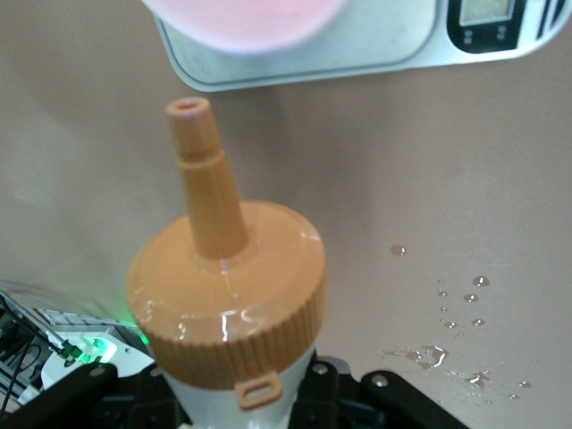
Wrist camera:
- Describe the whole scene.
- A bottle with an orange screw-on top and a pointed nozzle is held between dark gripper parts above a beige surface. A digital scale with a pale pink object on it is at the top, and drops of clear liquid are scattered on the right. Cables and a glowing green light can be seen at the lower left.
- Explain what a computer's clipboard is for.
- It temporarily holds copied or cut content so that you can paste it somewhere else.
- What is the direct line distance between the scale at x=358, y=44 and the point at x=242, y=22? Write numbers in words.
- Six centimetres.
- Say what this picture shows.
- A gripper holds a squeeze bottle with an orange nozzle top over a beige surface, near a digital scale with something pink on it.
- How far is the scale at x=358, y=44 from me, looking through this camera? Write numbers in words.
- Seventeen centimetres.
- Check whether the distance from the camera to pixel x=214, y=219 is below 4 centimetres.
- No.
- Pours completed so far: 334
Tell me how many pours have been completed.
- 334 pours have been completed so far.
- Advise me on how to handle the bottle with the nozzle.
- Hold it upright with a gentle grip, since squeezing it could push its contents out of the nozzle.
